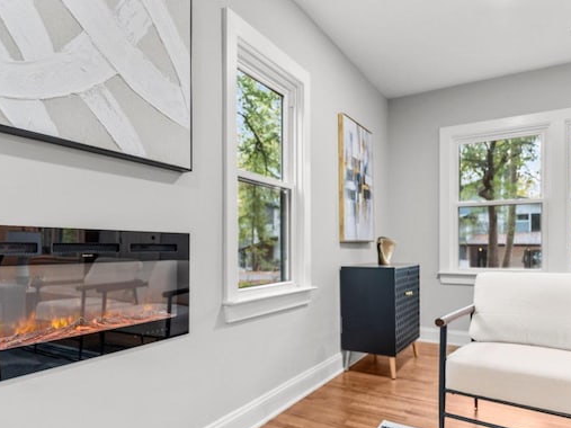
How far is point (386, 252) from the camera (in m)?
3.672
